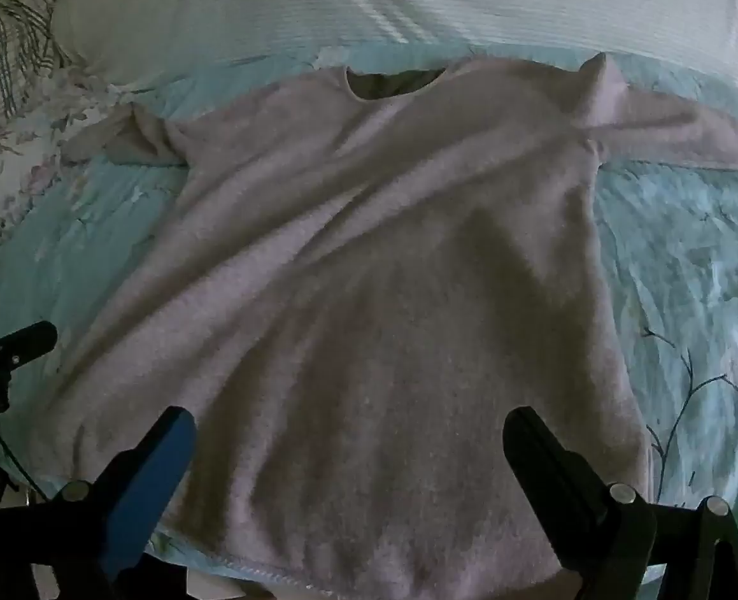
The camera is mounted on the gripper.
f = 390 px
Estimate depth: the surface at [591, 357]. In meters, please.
0.171
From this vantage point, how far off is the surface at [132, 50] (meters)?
0.570
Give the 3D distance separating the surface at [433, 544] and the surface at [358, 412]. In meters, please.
0.078
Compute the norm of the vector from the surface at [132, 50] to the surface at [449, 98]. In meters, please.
0.657
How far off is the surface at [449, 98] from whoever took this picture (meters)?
0.418
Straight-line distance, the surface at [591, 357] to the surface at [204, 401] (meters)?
0.237
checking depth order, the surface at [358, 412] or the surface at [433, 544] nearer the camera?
surface at [433, 544]
